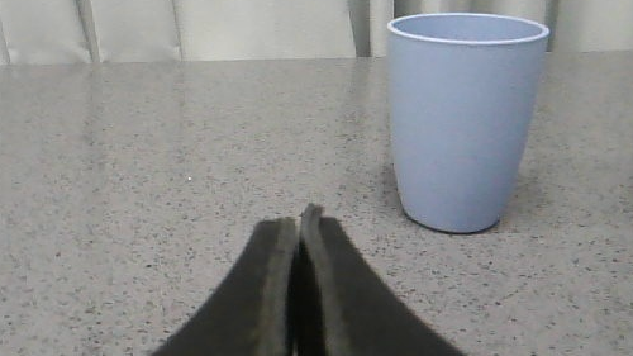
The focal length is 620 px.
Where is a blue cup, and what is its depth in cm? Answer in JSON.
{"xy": [465, 70], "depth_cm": 28.7}
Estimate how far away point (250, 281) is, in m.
0.09
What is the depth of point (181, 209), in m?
0.36
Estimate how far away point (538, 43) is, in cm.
29.3
